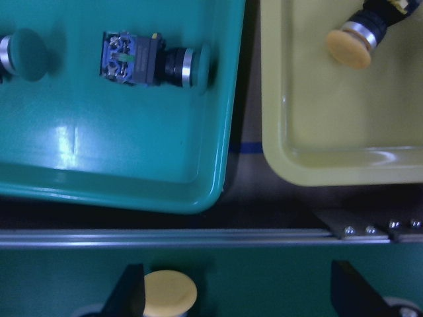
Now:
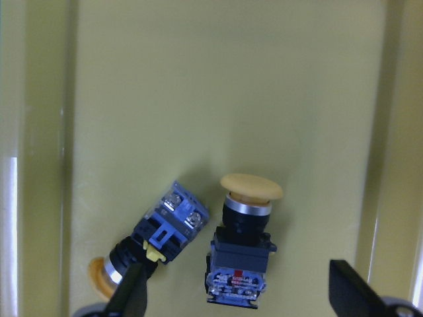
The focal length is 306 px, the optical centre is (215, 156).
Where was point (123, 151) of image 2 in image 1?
out of view
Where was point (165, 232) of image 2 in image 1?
out of view
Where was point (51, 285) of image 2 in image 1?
[286, 70]
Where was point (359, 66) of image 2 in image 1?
out of view
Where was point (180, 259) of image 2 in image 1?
[386, 44]
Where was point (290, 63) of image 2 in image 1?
out of view
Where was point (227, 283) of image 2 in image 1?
out of view
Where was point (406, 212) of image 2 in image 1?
out of view
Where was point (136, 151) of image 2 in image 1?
out of view
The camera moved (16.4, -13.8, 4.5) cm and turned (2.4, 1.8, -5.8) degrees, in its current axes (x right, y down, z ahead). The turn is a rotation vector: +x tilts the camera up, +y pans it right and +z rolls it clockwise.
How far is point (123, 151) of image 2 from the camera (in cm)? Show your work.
Same point in image 1: out of view, so can't triangulate
Depth by eye: about 20.3 cm
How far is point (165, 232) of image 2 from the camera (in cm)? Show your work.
Same point in image 1: out of view, so can't triangulate
Depth by eye: about 17.2 cm
